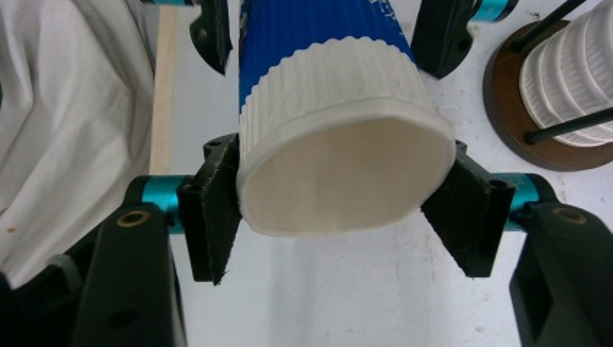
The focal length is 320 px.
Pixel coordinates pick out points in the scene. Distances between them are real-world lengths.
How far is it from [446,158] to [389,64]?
0.028m

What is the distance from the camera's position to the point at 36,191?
0.687 ft

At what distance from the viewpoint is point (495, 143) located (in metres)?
0.213

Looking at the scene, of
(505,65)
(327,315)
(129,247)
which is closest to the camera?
(129,247)

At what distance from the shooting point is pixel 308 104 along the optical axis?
64 mm

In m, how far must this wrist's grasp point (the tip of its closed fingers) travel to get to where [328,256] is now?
0.093

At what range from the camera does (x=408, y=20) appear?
223 mm

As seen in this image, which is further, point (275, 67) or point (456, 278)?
point (456, 278)

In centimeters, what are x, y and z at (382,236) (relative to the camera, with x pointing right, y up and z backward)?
(4.8, -4.0, -19.8)

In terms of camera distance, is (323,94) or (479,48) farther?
(479,48)

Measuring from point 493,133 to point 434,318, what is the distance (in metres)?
0.129

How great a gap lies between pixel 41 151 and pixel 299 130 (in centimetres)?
23.9

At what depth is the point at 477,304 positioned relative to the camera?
0.641ft

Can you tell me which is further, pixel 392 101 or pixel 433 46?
pixel 433 46

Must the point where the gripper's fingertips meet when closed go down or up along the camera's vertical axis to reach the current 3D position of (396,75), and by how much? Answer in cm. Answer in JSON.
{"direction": "up", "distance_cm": 2.9}

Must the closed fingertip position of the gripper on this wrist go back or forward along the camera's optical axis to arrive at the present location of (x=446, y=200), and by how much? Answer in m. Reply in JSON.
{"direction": "back", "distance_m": 0.023}

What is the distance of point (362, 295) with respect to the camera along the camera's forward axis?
0.628ft

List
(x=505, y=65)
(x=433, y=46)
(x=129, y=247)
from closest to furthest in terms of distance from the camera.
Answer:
(x=129, y=247), (x=433, y=46), (x=505, y=65)

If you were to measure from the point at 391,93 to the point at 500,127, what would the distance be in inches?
7.08

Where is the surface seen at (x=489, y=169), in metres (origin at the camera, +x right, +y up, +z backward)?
(0.123, 0.002, -0.210)

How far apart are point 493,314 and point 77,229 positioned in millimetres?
287

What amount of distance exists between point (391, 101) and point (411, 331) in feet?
0.570

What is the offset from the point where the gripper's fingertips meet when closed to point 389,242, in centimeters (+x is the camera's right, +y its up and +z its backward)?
(4.4, -3.7, -8.5)

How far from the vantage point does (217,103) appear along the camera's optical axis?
8.03 inches

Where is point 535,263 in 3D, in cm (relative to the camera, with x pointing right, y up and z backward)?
(4.9, -1.9, -6.6)

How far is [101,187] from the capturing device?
0.222 metres

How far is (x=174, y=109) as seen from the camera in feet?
0.662
